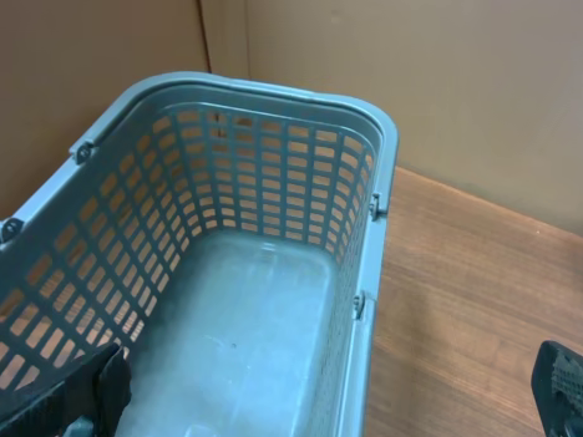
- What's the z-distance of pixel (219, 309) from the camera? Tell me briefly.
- The z-distance from the camera to pixel (219, 309) is 57.2 centimeters.
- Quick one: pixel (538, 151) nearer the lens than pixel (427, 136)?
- Yes.
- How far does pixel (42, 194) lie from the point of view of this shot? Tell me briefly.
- Measured from the camera, pixel (42, 194) is 36.8 centimeters away.
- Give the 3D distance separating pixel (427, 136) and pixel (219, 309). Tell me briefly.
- The straight-line distance between pixel (427, 136) and pixel (219, 309) is 48.8 centimeters.
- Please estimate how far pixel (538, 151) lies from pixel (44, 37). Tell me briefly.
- From pixel (538, 151) to pixel (44, 37) it is 73.6 centimeters.
